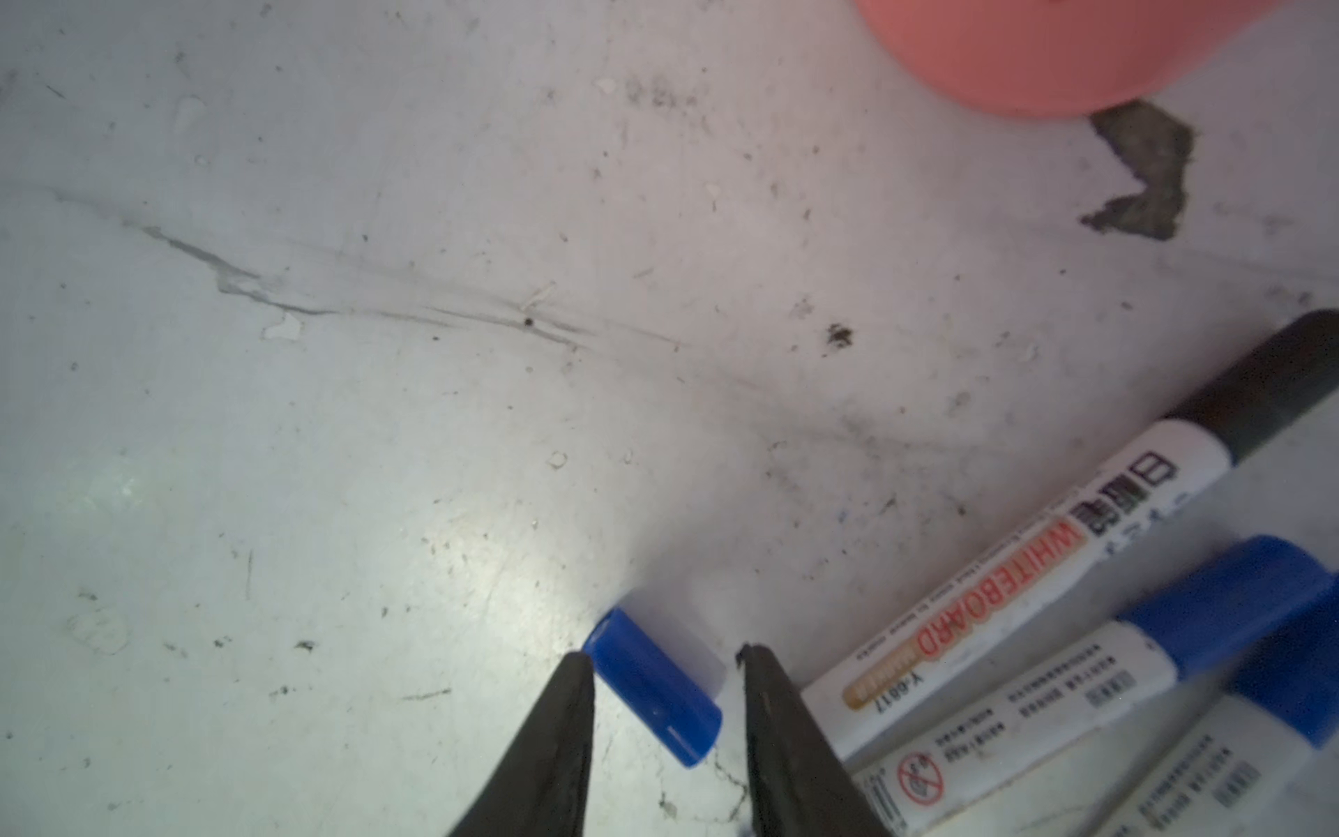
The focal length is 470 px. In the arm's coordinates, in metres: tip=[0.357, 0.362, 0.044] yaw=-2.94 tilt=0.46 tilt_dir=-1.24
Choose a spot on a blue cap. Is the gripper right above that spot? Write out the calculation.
Blue cap: at (653, 689)
Spot straight below the gripper: (662, 623)
Offset right in the picture ≈ -0.002 m
Offset up in the picture ≈ -0.010 m
Picture right, in the arm's axes = (cos(yaw), sin(yaw)) = (cos(-2.94), sin(-2.94)) = (-0.980, -0.200)
Picture up, in the arm's axes = (-sin(yaw), cos(yaw)) = (0.200, -0.980)
Move = offset right × picture right + offset up × picture up = -0.002 × (-0.980, -0.200) + (-0.010) × (0.200, -0.980) = (0.000, 0.010) m
Goal = tip + move = (0.357, 0.362) + (0.000, 0.010) = (0.357, 0.372) m
Length of the move = √(0.000² + 0.010²) = 0.010 m
Lined up (within 0.02 m)? 0.010 < 0.02, so yes
